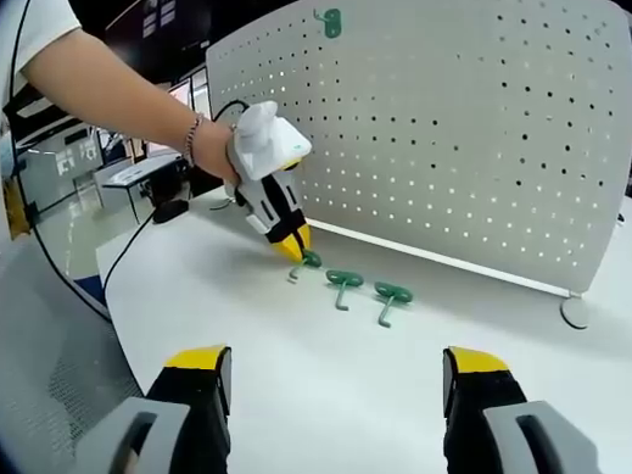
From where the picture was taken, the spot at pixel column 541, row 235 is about 8 inches away.
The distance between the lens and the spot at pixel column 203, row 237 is 18 inches.
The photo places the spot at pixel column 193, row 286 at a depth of 13 inches.
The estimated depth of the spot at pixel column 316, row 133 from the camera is 14 inches.
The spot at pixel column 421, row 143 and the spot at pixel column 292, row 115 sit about 8 inches from each other.
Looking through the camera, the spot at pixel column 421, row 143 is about 10 inches away.
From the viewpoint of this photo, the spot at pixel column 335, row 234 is 16 inches away.
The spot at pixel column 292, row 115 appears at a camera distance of 14 inches.
